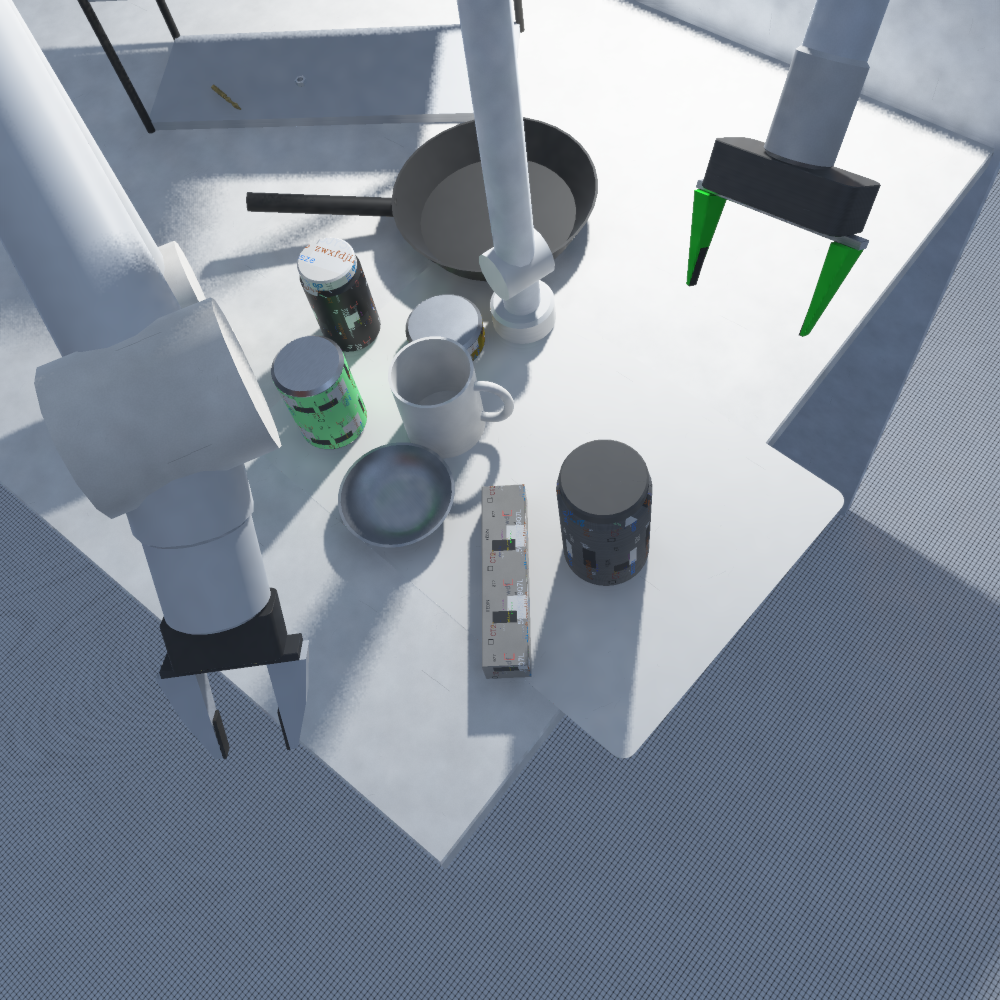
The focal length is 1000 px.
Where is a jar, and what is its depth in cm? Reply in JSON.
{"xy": [339, 293], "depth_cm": 103.7}
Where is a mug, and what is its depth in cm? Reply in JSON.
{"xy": [438, 382], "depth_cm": 107.1}
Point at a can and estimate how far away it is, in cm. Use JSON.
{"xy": [319, 391], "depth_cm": 97.7}
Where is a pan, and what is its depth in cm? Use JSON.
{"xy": [457, 200], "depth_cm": 121.2}
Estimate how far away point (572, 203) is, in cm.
119.0
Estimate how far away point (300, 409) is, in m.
1.000
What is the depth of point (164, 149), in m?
1.314
